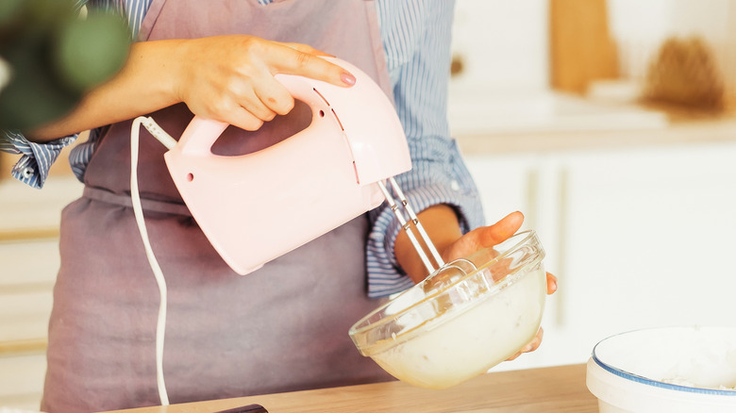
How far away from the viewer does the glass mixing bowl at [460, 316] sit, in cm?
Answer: 82.5
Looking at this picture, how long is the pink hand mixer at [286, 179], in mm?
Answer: 234
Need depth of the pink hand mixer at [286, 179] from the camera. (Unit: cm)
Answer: 91.4
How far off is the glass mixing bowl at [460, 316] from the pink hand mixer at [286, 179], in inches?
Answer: 7.6
